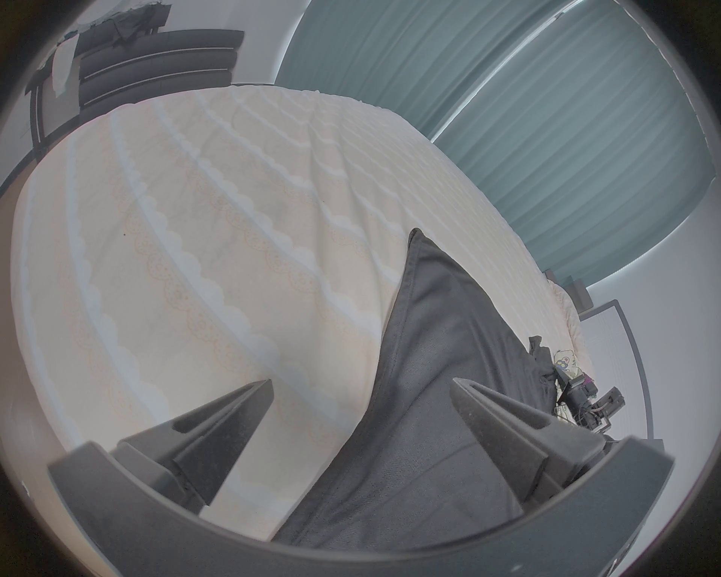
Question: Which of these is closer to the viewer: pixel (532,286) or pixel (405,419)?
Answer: Pixel (405,419).

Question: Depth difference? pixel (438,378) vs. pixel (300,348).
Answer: Around 46 millimetres.

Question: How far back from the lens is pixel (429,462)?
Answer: Around 133 millimetres.

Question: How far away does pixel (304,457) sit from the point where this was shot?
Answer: Around 103 millimetres.

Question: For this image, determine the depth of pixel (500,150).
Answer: Around 945 millimetres.

